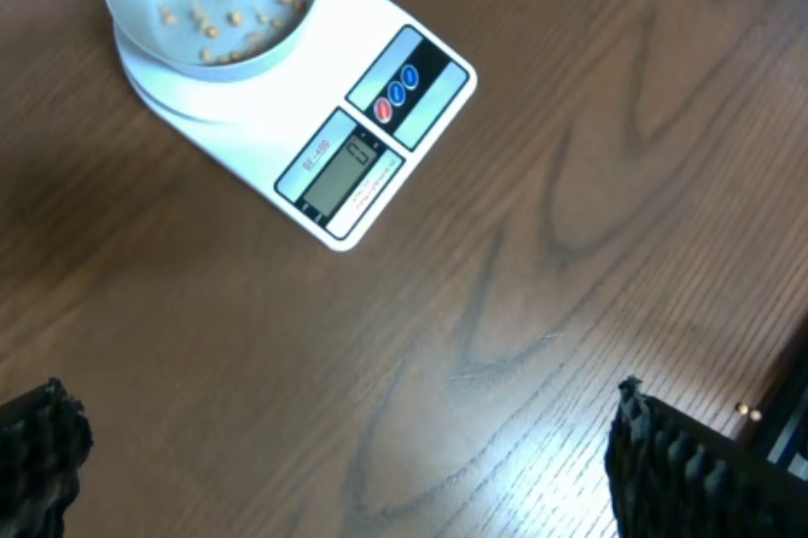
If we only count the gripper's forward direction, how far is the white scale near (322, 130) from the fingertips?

27 centimeters

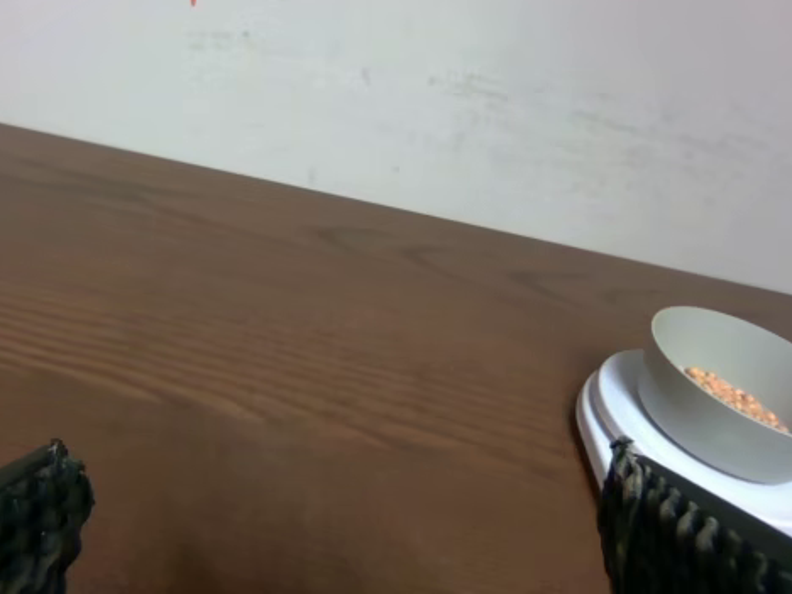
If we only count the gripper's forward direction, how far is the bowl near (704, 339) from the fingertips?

25 centimeters

